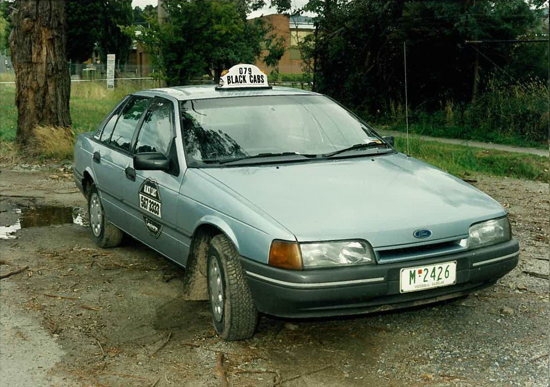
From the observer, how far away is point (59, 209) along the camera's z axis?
838cm

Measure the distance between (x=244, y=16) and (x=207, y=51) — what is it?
1417 cm

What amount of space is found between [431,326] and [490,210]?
32.7 inches

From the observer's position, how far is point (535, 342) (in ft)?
14.0

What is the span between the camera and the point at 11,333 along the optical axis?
446cm

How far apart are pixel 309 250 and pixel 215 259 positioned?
763mm

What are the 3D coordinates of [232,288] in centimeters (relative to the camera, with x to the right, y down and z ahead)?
(-24, 53, 403)

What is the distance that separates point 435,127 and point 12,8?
1148 cm

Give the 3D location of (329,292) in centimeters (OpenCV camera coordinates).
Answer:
(28, 51, 371)

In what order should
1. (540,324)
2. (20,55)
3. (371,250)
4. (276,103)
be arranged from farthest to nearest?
(20,55)
(276,103)
(540,324)
(371,250)

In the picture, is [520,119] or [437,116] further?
[437,116]

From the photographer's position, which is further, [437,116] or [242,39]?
[242,39]

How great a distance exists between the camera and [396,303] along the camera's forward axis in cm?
389

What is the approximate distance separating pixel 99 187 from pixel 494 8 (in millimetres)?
15164

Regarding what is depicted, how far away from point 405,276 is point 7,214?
5717 mm

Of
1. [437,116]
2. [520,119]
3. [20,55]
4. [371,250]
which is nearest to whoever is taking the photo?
[371,250]

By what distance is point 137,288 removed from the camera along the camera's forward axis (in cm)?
538

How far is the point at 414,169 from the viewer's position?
4883 millimetres

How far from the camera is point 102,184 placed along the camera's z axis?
247 inches

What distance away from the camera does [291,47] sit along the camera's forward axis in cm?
2598

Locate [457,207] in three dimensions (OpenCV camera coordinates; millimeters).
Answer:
(1066, 80, 4199)

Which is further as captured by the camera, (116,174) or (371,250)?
(116,174)

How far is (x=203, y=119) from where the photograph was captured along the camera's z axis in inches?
201
